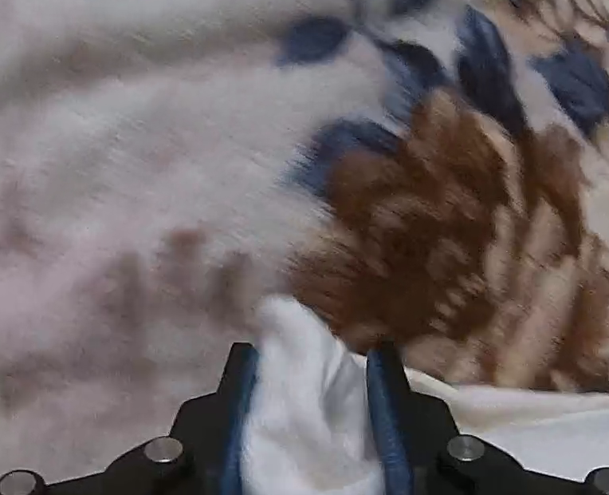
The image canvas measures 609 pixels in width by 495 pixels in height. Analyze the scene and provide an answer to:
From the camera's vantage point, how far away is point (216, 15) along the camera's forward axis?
11.7 centimetres

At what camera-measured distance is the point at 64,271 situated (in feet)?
0.33

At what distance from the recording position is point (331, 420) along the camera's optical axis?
104 millimetres

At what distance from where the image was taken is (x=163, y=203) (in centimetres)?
11.1

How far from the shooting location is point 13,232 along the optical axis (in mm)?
98

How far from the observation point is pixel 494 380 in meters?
0.14

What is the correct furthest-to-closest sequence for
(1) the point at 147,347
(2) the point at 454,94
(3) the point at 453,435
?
1. (2) the point at 454,94
2. (1) the point at 147,347
3. (3) the point at 453,435

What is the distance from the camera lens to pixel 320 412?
0.10m

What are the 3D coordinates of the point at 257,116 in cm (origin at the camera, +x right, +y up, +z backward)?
(-1.2, 3.3, -12.0)

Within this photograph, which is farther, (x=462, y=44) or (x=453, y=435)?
(x=462, y=44)

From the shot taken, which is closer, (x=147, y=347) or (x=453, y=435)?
(x=453, y=435)

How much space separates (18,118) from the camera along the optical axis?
0.10 m

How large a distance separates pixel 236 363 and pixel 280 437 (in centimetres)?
1.9

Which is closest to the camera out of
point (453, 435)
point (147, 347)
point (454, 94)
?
point (453, 435)

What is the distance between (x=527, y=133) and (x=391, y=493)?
0.405ft

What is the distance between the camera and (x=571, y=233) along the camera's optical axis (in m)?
0.15

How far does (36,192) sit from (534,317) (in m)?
0.15

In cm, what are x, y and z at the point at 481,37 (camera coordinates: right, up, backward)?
(5.9, 7.0, -14.6)

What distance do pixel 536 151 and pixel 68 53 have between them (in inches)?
5.75

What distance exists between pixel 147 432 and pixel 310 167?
0.08 metres

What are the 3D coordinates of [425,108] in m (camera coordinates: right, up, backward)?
(0.035, 0.041, -0.136)

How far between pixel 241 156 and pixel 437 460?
81mm
